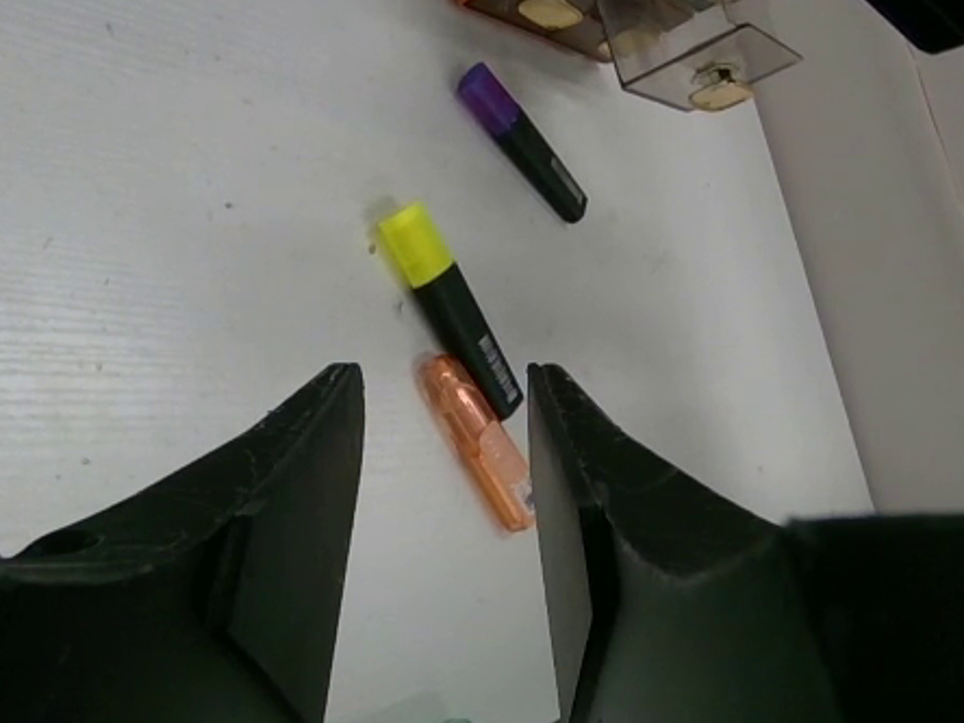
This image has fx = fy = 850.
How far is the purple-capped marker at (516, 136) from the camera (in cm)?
48.3
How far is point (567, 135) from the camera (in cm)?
52.6
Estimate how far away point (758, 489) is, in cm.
58.0
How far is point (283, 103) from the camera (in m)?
0.349
